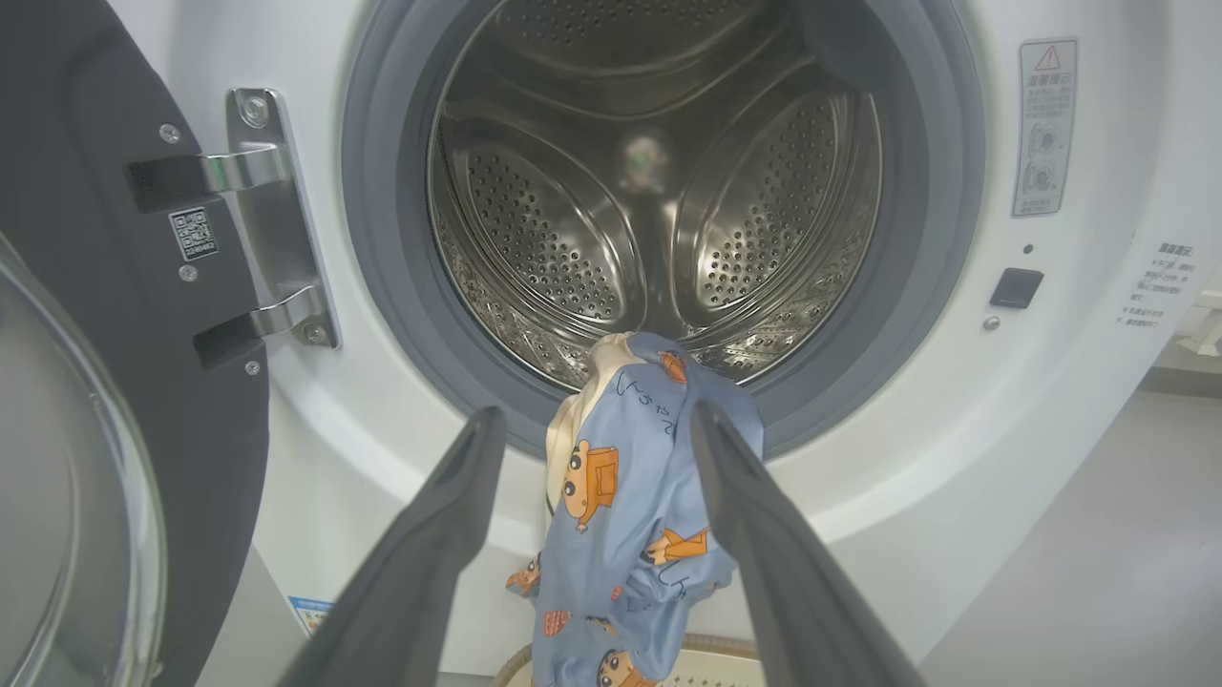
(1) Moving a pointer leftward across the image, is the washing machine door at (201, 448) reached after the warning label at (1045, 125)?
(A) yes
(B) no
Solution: A
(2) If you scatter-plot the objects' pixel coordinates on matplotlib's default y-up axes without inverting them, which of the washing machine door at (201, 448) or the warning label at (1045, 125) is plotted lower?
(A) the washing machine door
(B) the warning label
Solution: B
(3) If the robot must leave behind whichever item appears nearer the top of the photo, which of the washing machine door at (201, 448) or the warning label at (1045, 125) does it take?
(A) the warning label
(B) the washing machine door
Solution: B
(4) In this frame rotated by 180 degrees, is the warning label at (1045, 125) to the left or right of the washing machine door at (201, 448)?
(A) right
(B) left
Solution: B
